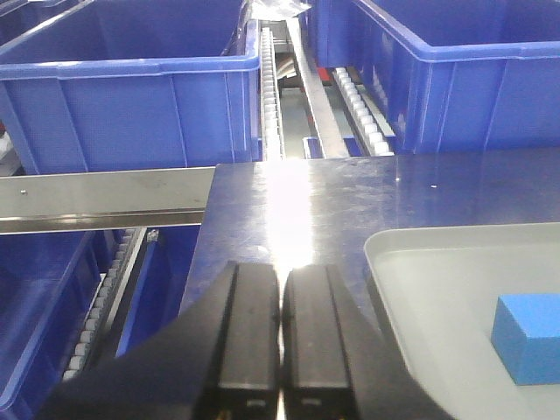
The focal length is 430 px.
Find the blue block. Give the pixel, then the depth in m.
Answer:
[528,338], 0.213 m

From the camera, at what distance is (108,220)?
644 mm

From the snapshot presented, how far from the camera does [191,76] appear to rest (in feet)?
1.705

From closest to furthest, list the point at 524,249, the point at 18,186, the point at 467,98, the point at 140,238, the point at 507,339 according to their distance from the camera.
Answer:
the point at 507,339 → the point at 524,249 → the point at 467,98 → the point at 18,186 → the point at 140,238

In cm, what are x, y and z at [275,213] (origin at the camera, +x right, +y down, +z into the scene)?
(0.5, 2.3, 45.8)

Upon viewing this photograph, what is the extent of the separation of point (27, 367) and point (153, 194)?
45.6 cm

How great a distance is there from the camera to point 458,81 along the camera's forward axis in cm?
53.0

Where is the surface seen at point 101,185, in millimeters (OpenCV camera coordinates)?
(-238, -9, 609)

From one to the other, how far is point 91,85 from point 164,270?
692mm

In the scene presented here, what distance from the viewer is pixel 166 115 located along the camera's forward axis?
0.552 meters

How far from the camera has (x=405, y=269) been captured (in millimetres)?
355

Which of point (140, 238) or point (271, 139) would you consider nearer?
point (271, 139)

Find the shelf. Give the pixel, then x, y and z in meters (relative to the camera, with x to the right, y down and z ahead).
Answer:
(96, 198), at (-0.250, 0.009, 0.621)

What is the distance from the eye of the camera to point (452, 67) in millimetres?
516

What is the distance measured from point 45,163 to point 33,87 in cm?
11.4

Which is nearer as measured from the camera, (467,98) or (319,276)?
(319,276)

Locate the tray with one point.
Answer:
(421, 271)

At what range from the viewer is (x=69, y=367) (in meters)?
0.980

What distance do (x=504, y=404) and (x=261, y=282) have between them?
0.213 meters

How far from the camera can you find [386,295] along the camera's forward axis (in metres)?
0.328
